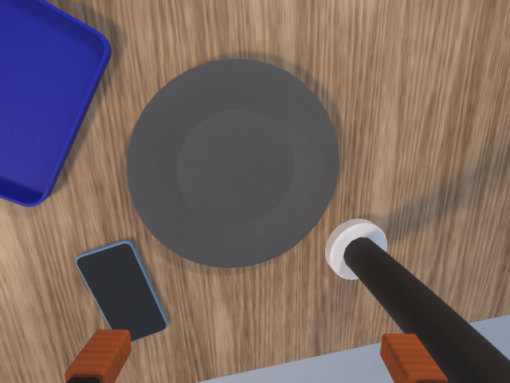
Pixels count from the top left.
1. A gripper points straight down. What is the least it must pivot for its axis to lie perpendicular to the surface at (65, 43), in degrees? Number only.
0
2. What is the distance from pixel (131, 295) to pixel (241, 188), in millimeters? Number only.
198
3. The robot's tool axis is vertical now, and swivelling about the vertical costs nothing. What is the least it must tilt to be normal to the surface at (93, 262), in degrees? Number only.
0
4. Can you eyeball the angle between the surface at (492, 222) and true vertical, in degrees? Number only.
90
